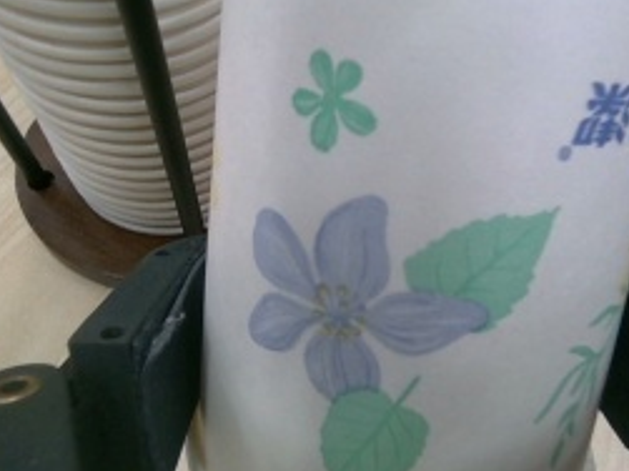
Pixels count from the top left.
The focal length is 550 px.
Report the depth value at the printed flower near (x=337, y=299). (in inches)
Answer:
approximately 2.2 in
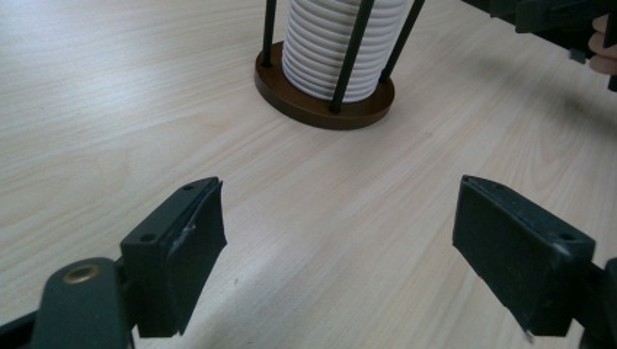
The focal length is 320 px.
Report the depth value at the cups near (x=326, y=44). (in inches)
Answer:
approximately 7.4 in
